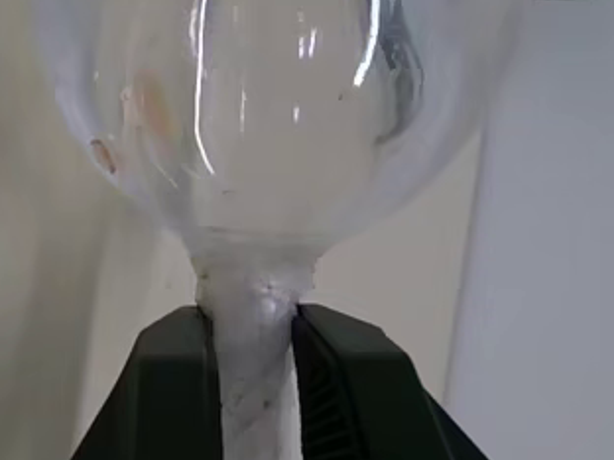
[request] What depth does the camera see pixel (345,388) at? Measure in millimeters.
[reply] 77 millimeters.
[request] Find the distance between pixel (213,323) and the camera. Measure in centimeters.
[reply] 9.3 centimeters.
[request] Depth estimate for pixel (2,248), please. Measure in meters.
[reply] 0.101 meters.
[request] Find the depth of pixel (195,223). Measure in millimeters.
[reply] 103 millimeters.
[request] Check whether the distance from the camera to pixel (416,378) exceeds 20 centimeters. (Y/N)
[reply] N.
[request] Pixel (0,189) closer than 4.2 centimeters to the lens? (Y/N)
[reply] N.
